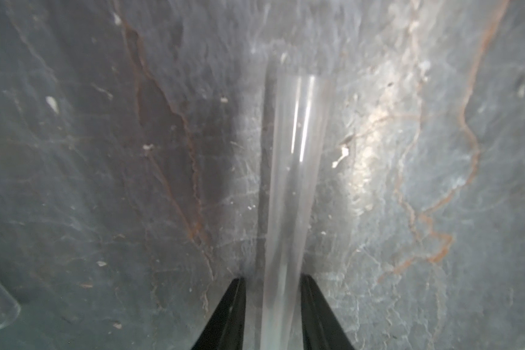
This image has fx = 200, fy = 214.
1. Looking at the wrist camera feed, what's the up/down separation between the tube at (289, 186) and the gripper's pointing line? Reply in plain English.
2.0 inches up.
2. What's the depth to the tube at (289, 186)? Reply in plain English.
Approximately 3.0 inches.
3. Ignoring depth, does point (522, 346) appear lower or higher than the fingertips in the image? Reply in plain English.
Point (522, 346) is lower in the image.
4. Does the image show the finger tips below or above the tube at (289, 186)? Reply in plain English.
In the image, the finger tips are below the tube at (289, 186).
